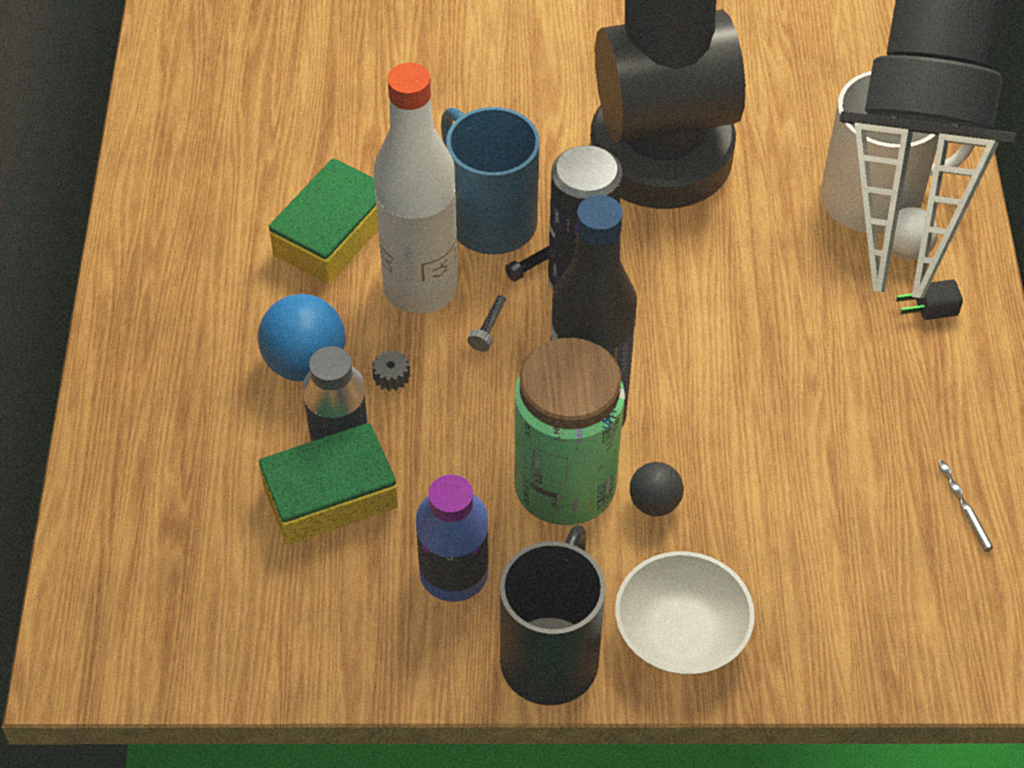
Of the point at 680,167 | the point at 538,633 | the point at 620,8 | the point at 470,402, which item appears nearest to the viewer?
the point at 538,633

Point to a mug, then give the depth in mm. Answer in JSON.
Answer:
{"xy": [493, 197], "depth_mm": 1478}

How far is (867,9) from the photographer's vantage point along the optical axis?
5.589 ft

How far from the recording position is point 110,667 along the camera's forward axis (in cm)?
131.4

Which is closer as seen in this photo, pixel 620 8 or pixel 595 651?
pixel 595 651

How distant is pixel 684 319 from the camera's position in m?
1.496

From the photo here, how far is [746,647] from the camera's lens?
4.348 ft

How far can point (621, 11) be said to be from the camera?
1.701 m

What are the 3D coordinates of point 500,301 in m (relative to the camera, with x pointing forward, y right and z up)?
(1.489, -0.009, 0.065)

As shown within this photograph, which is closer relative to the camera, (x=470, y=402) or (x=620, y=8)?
(x=470, y=402)

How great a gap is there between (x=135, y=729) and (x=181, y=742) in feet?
0.116

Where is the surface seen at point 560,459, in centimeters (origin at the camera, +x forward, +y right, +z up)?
(130.7, 3.4, -5.2)

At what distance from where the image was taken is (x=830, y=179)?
5.045ft

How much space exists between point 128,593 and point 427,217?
350 mm

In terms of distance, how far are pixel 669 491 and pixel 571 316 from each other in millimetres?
151

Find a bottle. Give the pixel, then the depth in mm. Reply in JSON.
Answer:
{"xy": [452, 540], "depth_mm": 1284}

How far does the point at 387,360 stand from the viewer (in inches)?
57.17

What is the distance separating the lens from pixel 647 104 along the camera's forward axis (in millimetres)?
1477

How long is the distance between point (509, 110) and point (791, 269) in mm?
261
